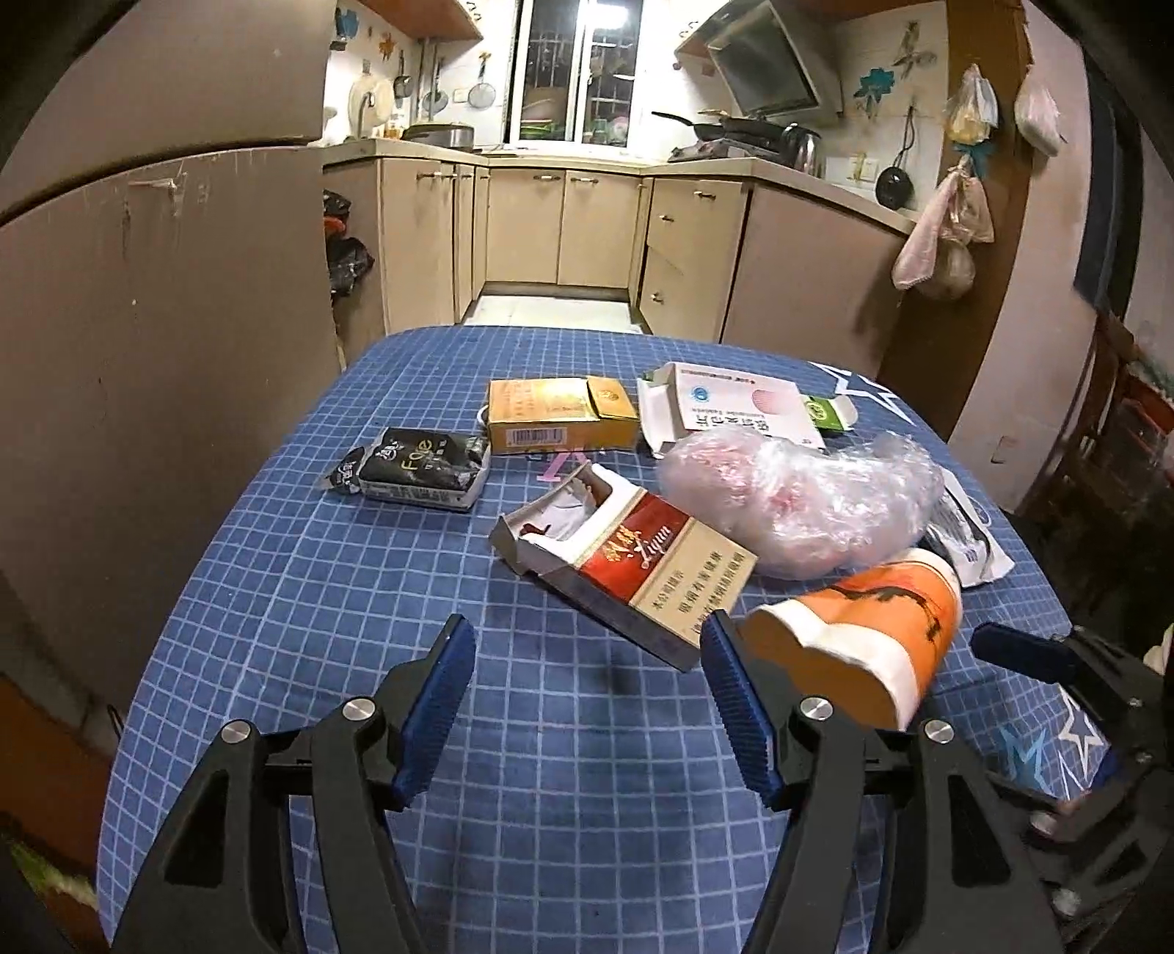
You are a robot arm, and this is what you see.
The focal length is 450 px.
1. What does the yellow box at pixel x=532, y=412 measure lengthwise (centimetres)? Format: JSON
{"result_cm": 8.9}
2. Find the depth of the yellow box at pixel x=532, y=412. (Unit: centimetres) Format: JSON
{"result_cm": 26.4}
